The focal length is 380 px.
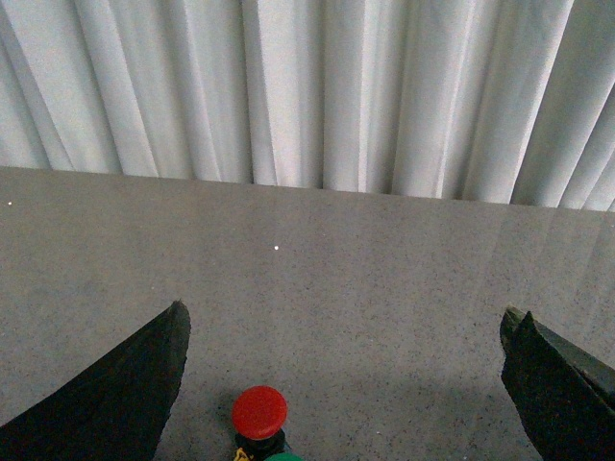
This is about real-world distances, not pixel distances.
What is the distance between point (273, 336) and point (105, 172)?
62.8 centimetres

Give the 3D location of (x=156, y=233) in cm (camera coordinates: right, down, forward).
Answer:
(-24.1, -0.4, 61.1)

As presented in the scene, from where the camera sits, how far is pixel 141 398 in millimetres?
77

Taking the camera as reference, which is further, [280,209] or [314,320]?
[280,209]

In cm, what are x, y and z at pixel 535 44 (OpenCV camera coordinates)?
(32.3, -27.1, 53.6)

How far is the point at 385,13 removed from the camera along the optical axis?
582 millimetres

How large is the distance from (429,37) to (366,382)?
1.632ft

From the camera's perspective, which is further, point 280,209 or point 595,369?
point 280,209

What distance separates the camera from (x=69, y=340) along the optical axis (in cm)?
41.6

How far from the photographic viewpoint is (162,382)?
3.36 inches

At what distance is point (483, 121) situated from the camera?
0.641 meters

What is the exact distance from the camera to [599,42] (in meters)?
0.524

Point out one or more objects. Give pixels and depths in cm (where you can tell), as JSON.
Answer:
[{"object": "grey speckled table", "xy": [384, 259], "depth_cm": 54.5}, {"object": "red-capped push button", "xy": [258, 413], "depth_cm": 26.2}, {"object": "green cap", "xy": [283, 456]}]

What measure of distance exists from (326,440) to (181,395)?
0.462 ft

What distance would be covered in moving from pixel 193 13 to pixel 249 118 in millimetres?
183

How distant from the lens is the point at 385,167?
2.404 feet

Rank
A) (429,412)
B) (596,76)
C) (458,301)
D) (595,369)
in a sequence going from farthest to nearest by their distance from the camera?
(596,76) → (458,301) → (429,412) → (595,369)

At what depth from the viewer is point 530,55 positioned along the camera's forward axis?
1.791 feet
